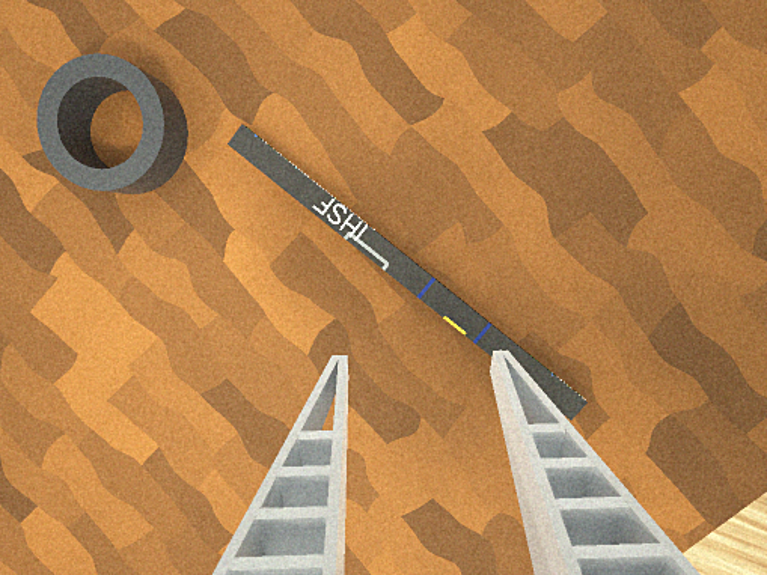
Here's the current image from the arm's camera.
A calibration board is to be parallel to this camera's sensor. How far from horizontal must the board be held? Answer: 8 degrees
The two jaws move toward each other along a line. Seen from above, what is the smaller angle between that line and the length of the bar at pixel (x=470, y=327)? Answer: 40 degrees
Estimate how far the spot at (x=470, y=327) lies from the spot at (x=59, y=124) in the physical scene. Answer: 16.6 centimeters
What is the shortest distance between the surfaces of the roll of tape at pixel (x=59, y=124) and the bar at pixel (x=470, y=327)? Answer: 1.8 centimeters
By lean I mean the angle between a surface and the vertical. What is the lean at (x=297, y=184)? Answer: 89 degrees
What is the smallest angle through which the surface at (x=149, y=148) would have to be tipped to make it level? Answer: 2 degrees
